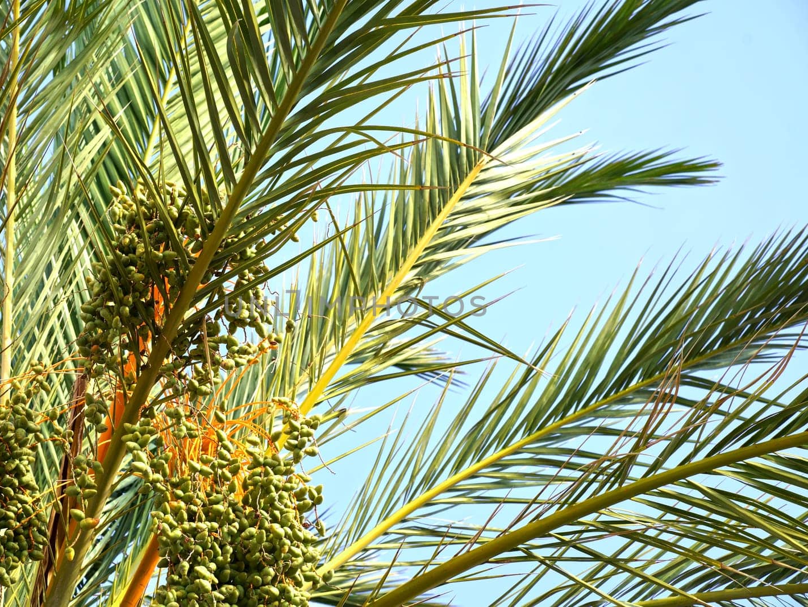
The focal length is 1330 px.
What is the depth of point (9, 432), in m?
2.61
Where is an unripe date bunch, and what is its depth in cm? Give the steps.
Position in the image: (160, 279)
Edges: (111, 188), (227, 370)
Size in pixels = sqrt((227 - 111)**2 + (370 - 188)**2) = 216 px
Real size ~ 41.0 cm
Depth = focal length * real size / size in pixels = 1330 * 41.0 / 216 = 252.5 cm
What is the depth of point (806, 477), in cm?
279.4
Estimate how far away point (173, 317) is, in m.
2.45
